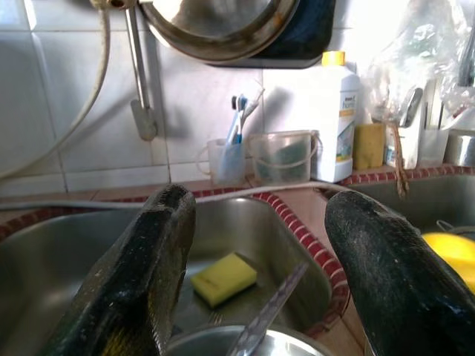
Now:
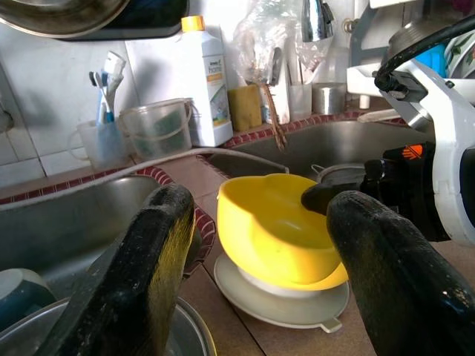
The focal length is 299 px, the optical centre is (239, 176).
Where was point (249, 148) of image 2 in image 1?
[366, 189]
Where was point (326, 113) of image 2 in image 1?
[460, 164]
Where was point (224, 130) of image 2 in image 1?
[345, 167]
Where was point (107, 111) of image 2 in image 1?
[238, 133]
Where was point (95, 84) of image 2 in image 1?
[234, 108]
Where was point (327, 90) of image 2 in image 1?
[467, 138]
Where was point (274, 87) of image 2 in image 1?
[405, 129]
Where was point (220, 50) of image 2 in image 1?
[356, 86]
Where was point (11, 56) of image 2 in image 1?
[169, 76]
